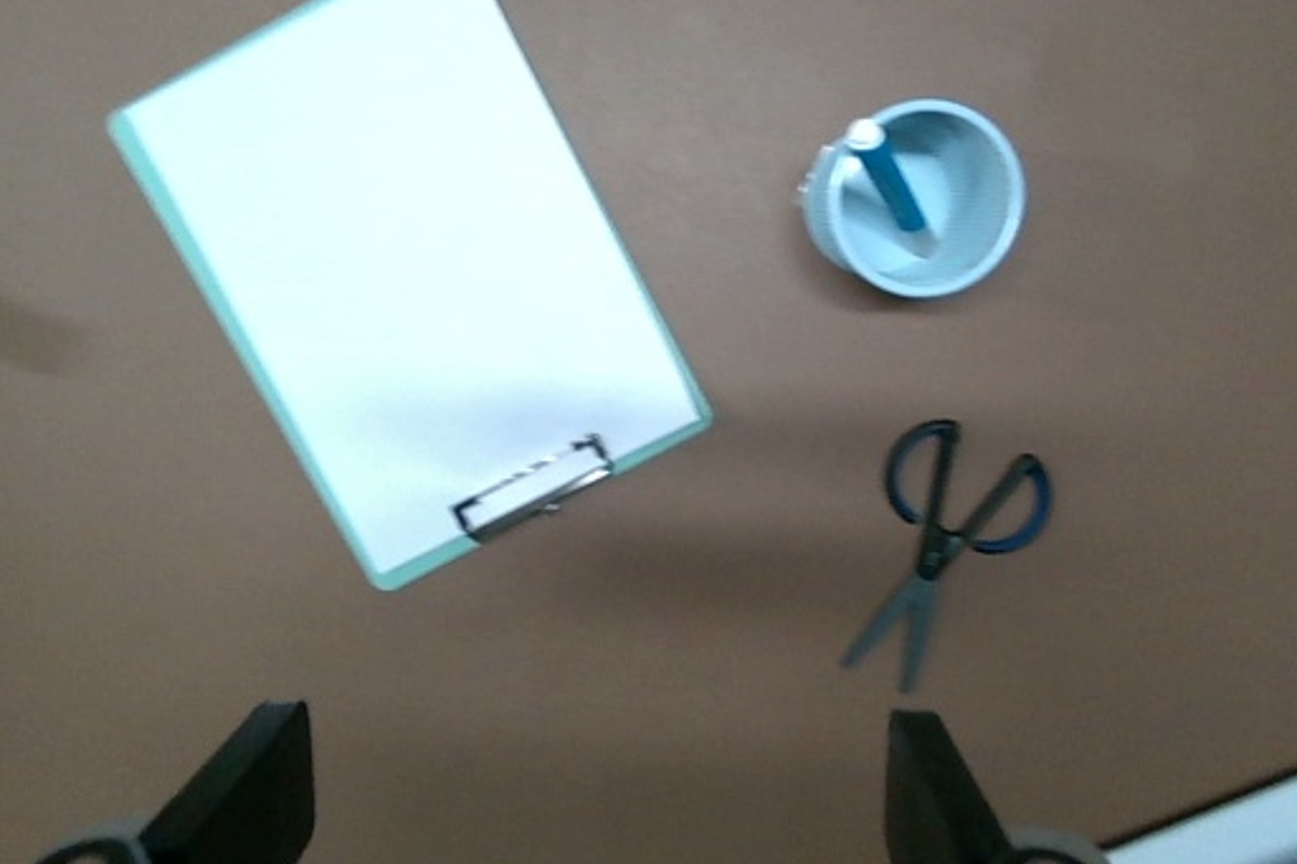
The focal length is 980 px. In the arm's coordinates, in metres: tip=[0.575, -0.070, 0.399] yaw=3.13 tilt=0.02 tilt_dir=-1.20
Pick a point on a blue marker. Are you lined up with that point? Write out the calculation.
Blue marker: pixel (865, 143)
Going straight down, the gripper lands at: (651, 413)
Gap right in the picture ≈ 0.098 m
Gap up in the picture ≈ 0.135 m
Picture right, in the arm's axes = (cos(yaw), sin(yaw)) = (cos(3.13), sin(3.13)) = (-1.000, 0.012)
Picture up, in the arm's axes = (-sin(yaw), cos(yaw)) = (-0.012, -1.000)
Move = gap right · picture right + gap up · picture up = 0.098 · (-1.000, 0.012) + 0.135 · (-0.012, -1.000) = (-0.100, -0.134) m
Target = tip + move = (0.575, -0.070) + (-0.100, -0.134) = (0.475, -0.204) m
Length of the move = √((-0.100)² + (-0.134)²) = 0.167 m
Lined up (within 0.02 m)? 0.167 ≥ 0.02, so no
